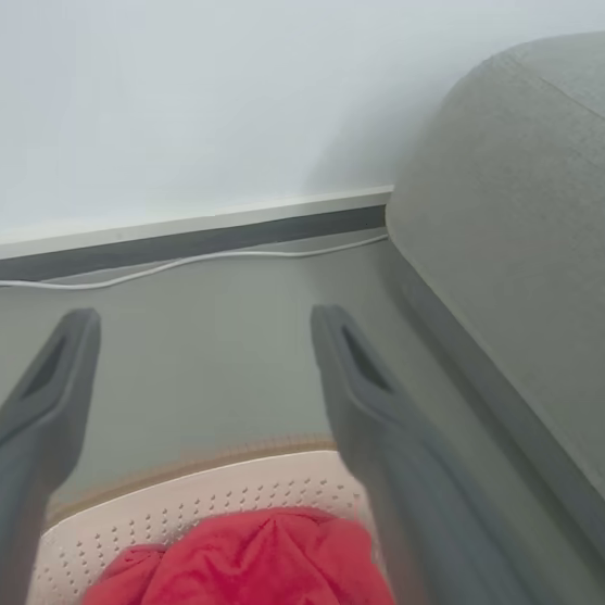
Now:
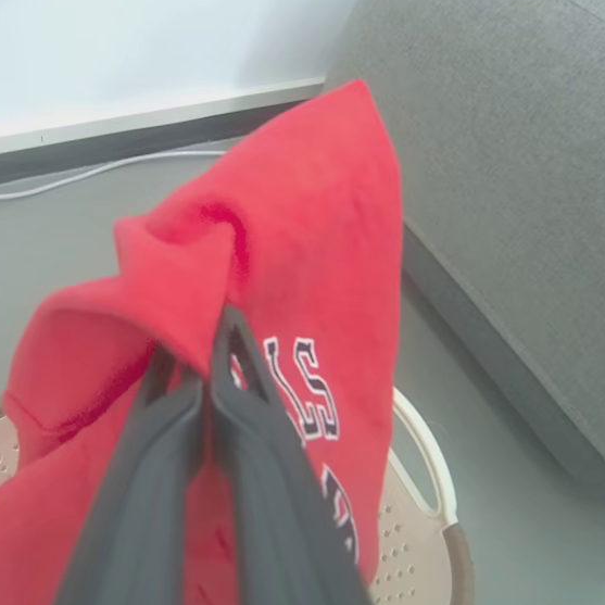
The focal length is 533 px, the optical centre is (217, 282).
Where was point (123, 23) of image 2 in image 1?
[204, 137]
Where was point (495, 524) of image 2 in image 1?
out of view
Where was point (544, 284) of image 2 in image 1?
out of view
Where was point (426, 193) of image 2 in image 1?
[495, 312]
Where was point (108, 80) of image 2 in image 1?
[186, 186]
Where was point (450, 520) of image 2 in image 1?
out of view
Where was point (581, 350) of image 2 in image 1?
out of view
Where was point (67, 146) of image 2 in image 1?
[144, 242]
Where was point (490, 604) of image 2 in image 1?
out of view
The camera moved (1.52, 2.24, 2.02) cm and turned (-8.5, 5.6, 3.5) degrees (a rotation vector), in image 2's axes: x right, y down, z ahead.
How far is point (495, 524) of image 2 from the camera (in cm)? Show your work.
Same point in image 1: out of view, so can't triangulate
Depth by eye: about 48.4 cm
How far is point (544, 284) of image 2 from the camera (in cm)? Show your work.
Same point in image 1: out of view, so can't triangulate
Depth by eye: about 41.0 cm
